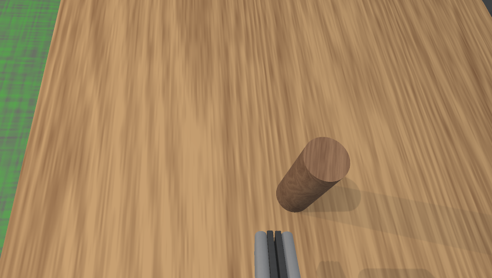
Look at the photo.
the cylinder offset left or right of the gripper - right 2.5cm
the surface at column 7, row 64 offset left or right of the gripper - left 19.0cm
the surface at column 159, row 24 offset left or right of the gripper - left 8.5cm
